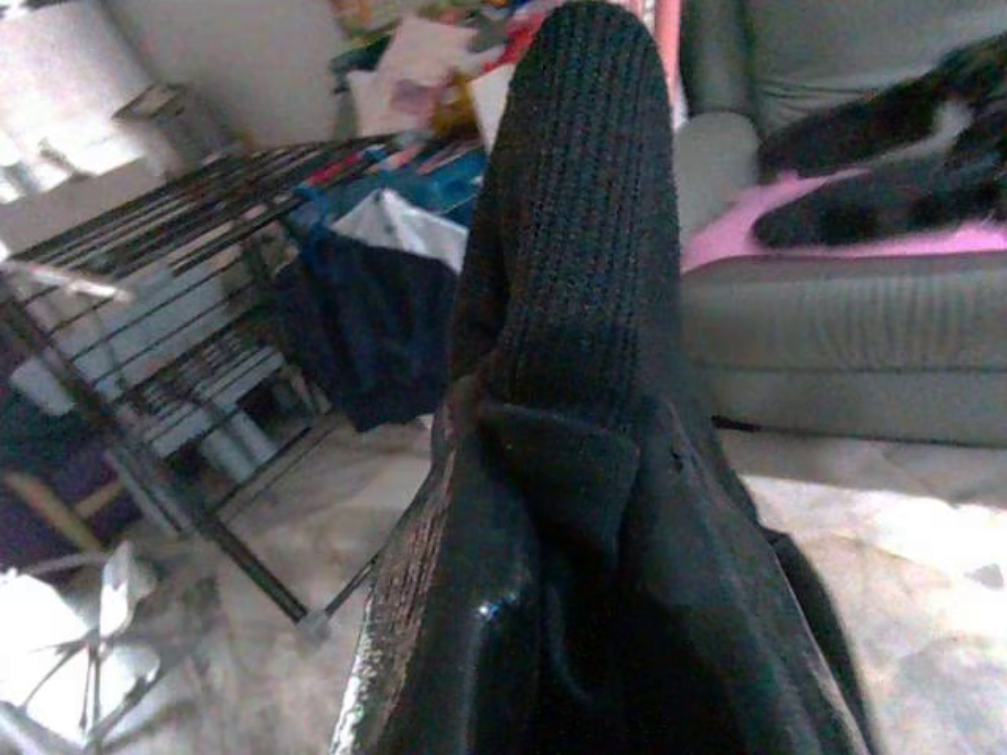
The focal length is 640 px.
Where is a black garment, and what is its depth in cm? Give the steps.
Location: (365, 310)
Edge pixels: (352, 420), (369, 246)
Span in the image = √((369 − 352)² + (420 − 246)²) = 175 px
Actual span ≈ 28.5 cm
Depth = focal length × actual span ÷ span in the image = 640 × 28.5 ÷ 175 = 104.2 cm
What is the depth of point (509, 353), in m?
0.07
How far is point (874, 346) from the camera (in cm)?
100.9
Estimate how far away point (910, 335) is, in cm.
97.2
